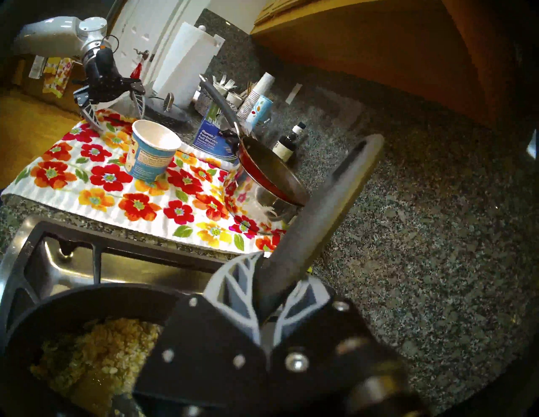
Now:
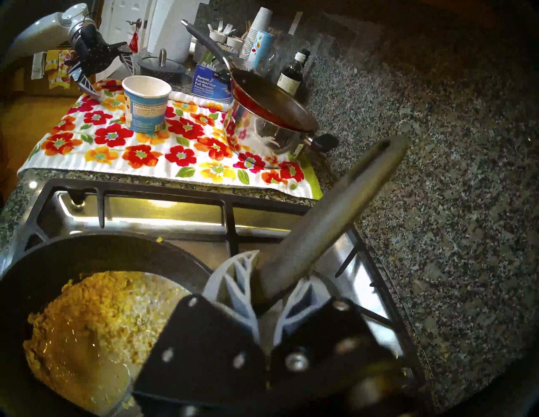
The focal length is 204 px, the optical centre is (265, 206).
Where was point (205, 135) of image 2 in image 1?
[203, 191]
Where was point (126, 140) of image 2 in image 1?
[124, 185]
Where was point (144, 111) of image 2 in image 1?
[150, 160]
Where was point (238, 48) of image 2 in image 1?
[237, 106]
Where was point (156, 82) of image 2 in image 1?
[167, 133]
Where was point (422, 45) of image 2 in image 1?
[414, 139]
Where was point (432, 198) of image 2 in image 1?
[413, 281]
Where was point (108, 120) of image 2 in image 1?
[106, 158]
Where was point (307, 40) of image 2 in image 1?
[304, 113]
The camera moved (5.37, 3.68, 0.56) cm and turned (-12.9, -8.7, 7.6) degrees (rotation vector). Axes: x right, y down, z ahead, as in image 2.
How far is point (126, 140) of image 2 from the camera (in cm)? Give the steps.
In image 1: (124, 185)
Lens distortion: too large to triangulate
Depth ≈ 33.7 cm
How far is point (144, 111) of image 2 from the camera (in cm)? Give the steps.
In image 1: (150, 160)
Lens distortion: too large to triangulate
Depth ≈ 33.3 cm
